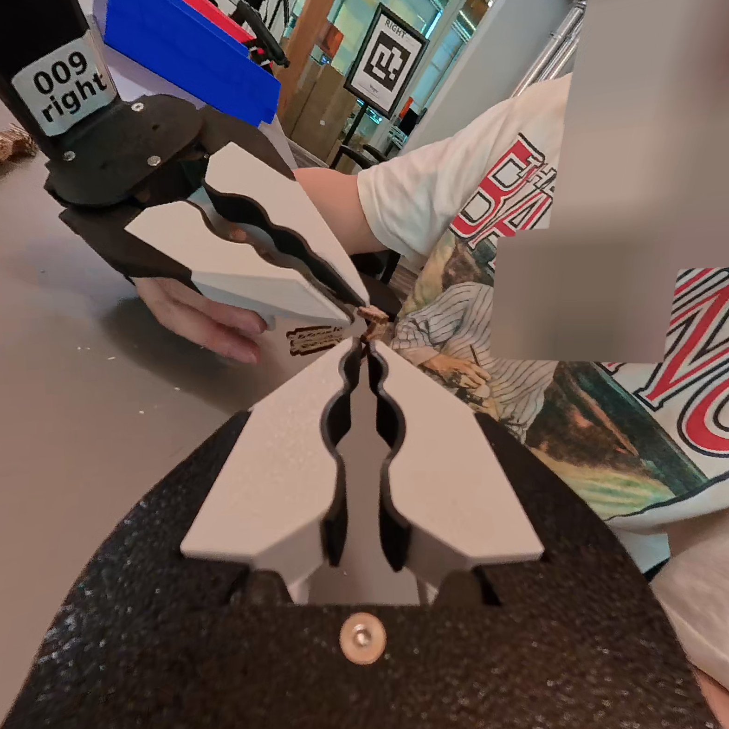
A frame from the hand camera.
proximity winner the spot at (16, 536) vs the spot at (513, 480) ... the spot at (513, 480)
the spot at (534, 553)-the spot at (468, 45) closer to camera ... the spot at (534, 553)
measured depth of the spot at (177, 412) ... 19 cm
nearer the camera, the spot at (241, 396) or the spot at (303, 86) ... the spot at (241, 396)
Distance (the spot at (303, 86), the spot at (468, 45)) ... 209 cm
